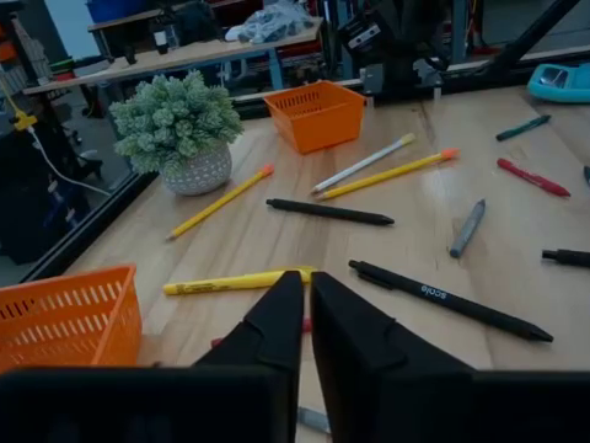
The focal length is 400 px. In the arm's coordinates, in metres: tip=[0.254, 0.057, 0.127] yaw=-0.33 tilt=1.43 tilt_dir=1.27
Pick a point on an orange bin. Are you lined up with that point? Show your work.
Orange bin: pixel (5, 331)
Where the gripper would land if it went straight down: below the picture
Gap right in the picture ≈ -0.249 m
Gap up in the picture ≈ 0.144 m
Picture right, in the arm's axes = (cos(yaw), sin(yaw)) = (cos(-0.33), sin(-0.33)) = (0.946, -0.324)
Picture up, in the arm's axes = (-sin(yaw), cos(yaw)) = (0.324, 0.946)
Move = gap right × picture right + gap up × picture up = -0.249 × (0.946, -0.324) + 0.144 × (0.324, 0.946) = (-0.189, 0.217) m
Target = tip + move = (0.254, 0.057) + (-0.189, 0.217) = (0.065, 0.274) m
Length of the move = √((-0.189)² + 0.217²) = 0.288 m
Lined up (within 0.02 m)? 0.288 ≥ 0.02, so no
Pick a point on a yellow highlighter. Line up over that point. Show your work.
Yellow highlighter: pixel (239, 282)
Where the gripper would land if it went straight down: below the picture
Gap right in the picture ≈ -0.067 m
Gap up in the picture ≈ 0.183 m
Picture right, in the arm's axes = (cos(yaw), sin(yaw)) = (cos(-0.33), sin(-0.33)) = (0.946, -0.324)
Picture up, in the arm's axes = (-sin(yaw), cos(yaw)) = (0.324, 0.946)
Move = gap right × picture right + gap up × picture up = -0.067 × (0.946, -0.324) + 0.183 × (0.324, 0.946) = (-0.004, 0.195) m
Target = tip + move = (0.254, 0.057) + (-0.004, 0.195) = (0.250, 0.252) m
Length of the move = √((-0.004)² + 0.195²) = 0.195 m
Already lined up (within 0.02 m)? 0.195 ≥ 0.02, so no
